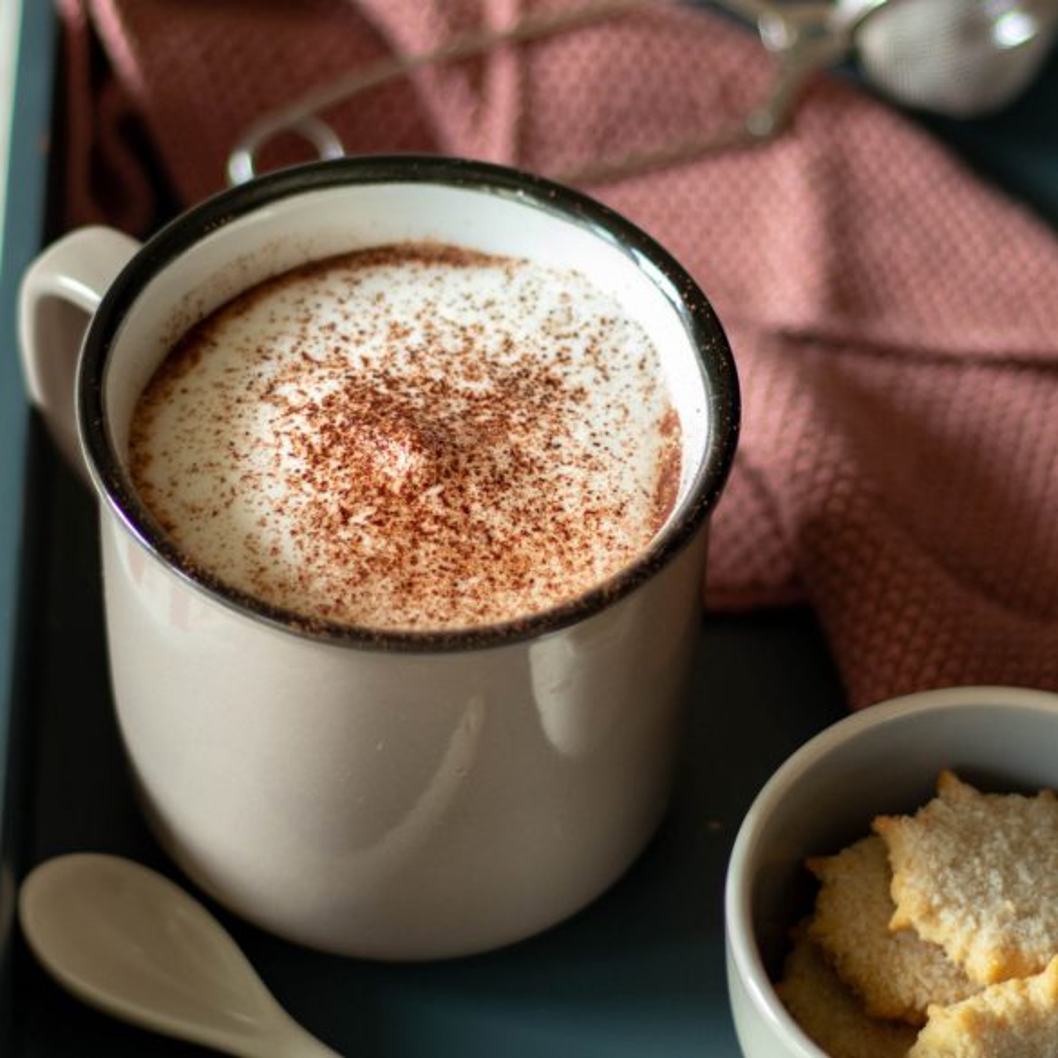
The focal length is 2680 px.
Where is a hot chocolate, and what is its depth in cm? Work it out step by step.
Pixel: (413, 440)
Opposite edges: (131, 445), (679, 434)
Size in pixels = √((679 - 131)² + (445 - 434)²) = 548 px
Physical size ≈ 7.3 cm
Depth = focal length · physical size / size in pixels = 2680 · 7.3 / 548 = 35.7 cm
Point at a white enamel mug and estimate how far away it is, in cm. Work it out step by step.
Pixel: (364, 711)
Opposite edges: (272, 179), (472, 950)
Size in pixels = √((472 - 272)² + (950 - 179)²) = 797 px
Physical size ≈ 10.4 cm
Depth = focal length · physical size / size in pixels = 2680 · 10.4 / 797 = 35.0 cm
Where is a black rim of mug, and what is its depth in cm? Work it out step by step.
Pixel: (447, 178)
Opposite edges: (84, 357), (735, 411)
Size in pixels = √((735 - 84)² + (411 - 357)²) = 653 px
Physical size ≈ 8.6 cm
Depth = focal length · physical size / size in pixels = 2680 · 8.6 / 653 = 35.3 cm
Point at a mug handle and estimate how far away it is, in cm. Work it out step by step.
Pixel: (66, 322)
Opposite edges: (60, 451), (82, 228)
Size in pixels = √((82 - 60)² + (451 - 228)²) = 224 px
Physical size ≈ 3.2 cm
Depth = focal length · physical size / size in pixels = 2680 · 3.2 / 224 = 38.3 cm
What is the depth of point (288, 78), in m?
0.477
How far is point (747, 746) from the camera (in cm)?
40.9
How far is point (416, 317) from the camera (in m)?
0.375
